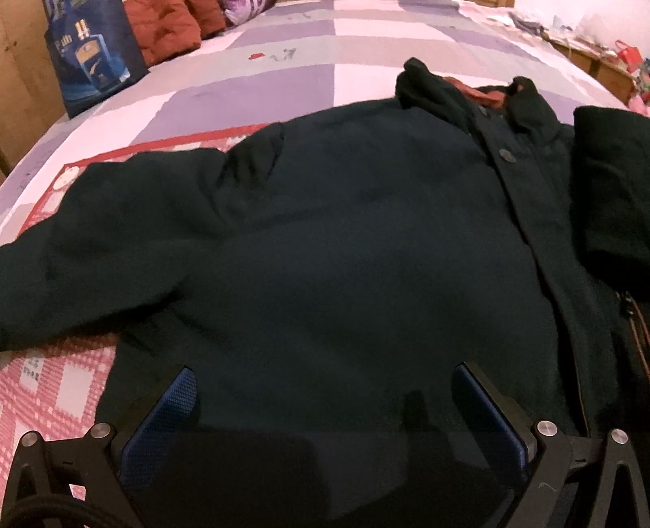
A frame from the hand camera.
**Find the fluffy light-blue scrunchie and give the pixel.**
not in this picture

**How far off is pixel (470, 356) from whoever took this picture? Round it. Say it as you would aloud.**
eleven centimetres

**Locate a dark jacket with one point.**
(325, 243)

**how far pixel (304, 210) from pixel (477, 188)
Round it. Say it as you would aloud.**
thirteen centimetres

